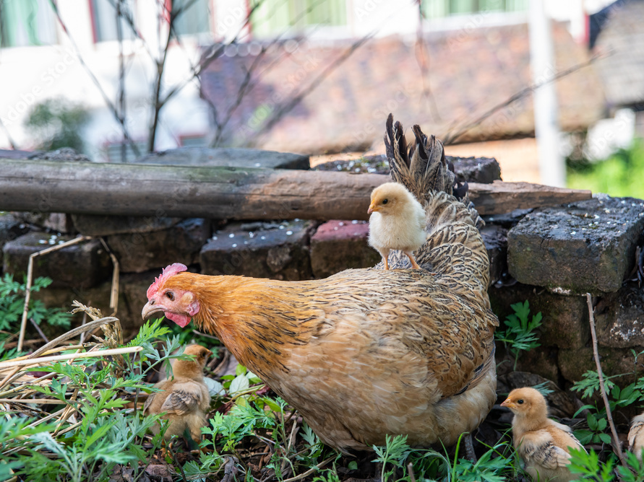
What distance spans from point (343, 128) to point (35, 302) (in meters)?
6.48

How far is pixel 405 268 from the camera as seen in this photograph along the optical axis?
9.46ft

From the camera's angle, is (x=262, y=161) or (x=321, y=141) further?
(x=321, y=141)

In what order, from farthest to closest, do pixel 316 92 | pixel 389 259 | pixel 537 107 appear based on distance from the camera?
pixel 316 92 > pixel 537 107 > pixel 389 259

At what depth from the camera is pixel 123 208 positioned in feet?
11.0

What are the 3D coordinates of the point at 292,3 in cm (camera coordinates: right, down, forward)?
(-50, -404, 1007)

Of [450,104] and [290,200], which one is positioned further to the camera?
[450,104]

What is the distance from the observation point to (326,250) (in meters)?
3.38

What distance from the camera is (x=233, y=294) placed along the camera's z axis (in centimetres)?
235

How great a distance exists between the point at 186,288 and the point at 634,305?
2.17m

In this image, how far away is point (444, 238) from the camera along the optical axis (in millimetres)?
3030

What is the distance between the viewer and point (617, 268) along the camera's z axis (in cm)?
282

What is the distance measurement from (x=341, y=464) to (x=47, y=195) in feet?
7.10

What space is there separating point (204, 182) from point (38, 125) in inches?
262

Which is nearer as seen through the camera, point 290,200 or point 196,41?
point 290,200

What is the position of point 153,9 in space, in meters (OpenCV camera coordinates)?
(-2.56, -3.54, 9.03)

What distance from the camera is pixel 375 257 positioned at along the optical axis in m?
3.39

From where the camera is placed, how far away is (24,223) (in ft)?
12.8

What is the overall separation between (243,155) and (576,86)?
23.1ft

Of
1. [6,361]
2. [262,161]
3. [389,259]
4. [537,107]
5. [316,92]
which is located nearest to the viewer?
[6,361]

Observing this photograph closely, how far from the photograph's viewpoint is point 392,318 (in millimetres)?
2348

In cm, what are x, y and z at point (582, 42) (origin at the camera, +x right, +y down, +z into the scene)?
(434, -331, 988)

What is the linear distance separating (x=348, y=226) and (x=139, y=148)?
6.93 metres
